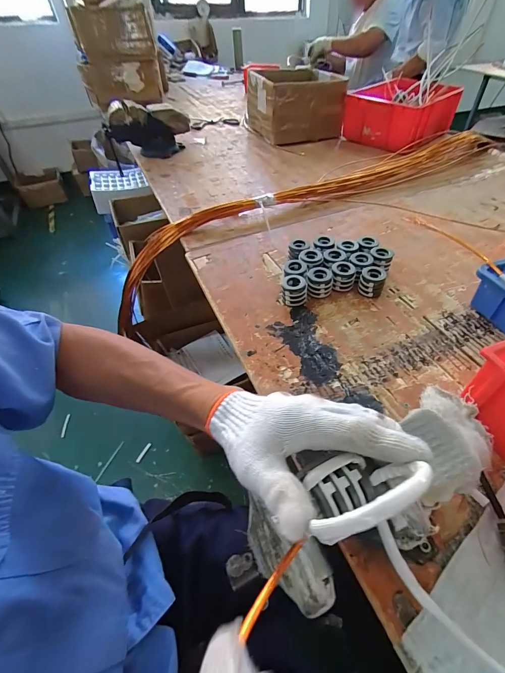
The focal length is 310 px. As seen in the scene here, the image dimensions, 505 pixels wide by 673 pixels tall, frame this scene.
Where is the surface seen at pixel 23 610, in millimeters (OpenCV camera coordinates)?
(-165, 201, 236)

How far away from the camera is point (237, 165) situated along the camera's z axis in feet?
3.789

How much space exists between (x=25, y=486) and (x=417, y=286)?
26.77 inches

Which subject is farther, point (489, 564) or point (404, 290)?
point (404, 290)

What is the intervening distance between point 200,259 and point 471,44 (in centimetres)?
166.2

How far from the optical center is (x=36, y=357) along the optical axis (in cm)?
31.8

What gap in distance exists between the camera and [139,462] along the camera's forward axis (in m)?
1.246

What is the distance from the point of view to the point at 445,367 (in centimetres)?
46.9

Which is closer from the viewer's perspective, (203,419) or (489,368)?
(203,419)

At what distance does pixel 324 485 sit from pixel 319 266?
18.88 inches

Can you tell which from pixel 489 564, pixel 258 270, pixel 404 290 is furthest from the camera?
pixel 258 270

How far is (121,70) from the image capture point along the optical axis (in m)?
1.791

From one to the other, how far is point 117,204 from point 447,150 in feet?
4.717

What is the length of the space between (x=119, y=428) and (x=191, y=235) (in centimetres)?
95.3

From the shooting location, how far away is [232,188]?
39.57 inches

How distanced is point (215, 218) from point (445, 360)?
0.644 metres

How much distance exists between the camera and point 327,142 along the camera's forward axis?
1312mm

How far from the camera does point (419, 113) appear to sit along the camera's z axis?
1095mm

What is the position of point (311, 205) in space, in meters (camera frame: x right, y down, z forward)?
(0.178, -0.380, 0.892)

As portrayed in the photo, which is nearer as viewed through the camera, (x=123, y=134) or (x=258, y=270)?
(x=258, y=270)

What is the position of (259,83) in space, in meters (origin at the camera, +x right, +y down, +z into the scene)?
(0.040, -0.995, 1.245)

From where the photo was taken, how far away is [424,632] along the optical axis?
265mm

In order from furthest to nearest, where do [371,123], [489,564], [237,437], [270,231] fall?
[371,123] → [270,231] → [489,564] → [237,437]
